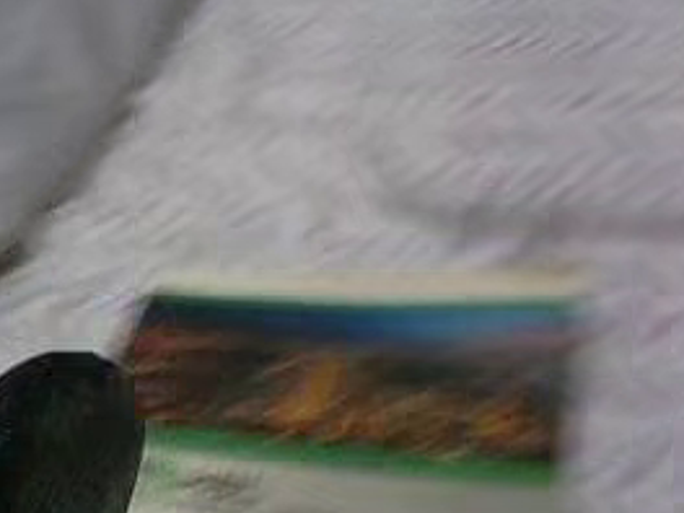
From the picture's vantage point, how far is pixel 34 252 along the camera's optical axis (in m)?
0.56

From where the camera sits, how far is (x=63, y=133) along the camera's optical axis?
62.7 centimetres

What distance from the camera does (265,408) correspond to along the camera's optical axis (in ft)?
1.45

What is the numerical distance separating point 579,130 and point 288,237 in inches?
6.86

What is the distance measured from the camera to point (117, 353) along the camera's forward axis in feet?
1.58

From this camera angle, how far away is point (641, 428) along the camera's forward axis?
0.41m

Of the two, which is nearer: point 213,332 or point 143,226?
point 213,332

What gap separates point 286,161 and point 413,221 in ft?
0.32

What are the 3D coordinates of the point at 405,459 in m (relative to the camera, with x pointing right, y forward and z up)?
(0.025, 0.409, -0.081)

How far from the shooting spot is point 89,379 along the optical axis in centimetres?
9.3

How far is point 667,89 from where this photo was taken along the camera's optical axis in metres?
0.60

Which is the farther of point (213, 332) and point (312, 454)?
point (213, 332)

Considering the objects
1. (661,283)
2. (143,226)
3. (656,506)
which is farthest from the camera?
(143,226)

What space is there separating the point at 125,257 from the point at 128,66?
196mm

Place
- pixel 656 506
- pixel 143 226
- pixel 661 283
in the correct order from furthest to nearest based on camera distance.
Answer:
pixel 143 226
pixel 661 283
pixel 656 506

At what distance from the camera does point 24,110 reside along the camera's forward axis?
2.131 feet

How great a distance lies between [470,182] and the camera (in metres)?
0.56

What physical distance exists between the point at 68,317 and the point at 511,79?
297 mm

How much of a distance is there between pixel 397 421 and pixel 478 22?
358 mm

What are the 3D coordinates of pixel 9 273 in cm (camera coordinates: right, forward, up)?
(-17.1, 54.5, -1.0)

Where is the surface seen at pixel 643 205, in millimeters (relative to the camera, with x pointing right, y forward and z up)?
(151, 519, 25)

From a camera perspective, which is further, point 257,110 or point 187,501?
point 257,110

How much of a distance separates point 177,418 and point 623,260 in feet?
0.71
